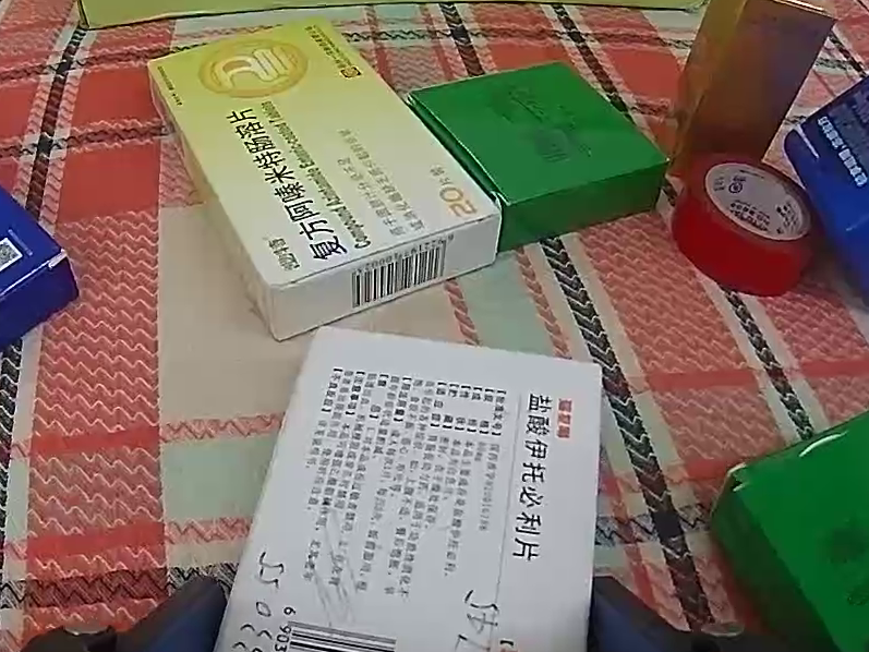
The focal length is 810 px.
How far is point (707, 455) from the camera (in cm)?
18.8
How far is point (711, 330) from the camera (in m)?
0.21
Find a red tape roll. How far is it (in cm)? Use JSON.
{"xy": [741, 219], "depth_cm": 21.7}
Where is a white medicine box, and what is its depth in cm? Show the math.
Location: (414, 530)
Edges: (238, 569), (589, 600)
Size in pixels = sqrt((589 - 238)**2 + (600 - 569)**2) = 352 px
Physical size ~ 6.2 cm
Depth = focal length * physical size / size in pixels = 810 * 6.2 / 352 = 14.3 cm
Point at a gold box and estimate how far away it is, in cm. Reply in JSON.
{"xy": [752, 72], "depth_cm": 21.3}
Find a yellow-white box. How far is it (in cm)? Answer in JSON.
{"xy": [316, 170], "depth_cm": 21.3}
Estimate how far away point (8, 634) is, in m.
0.15
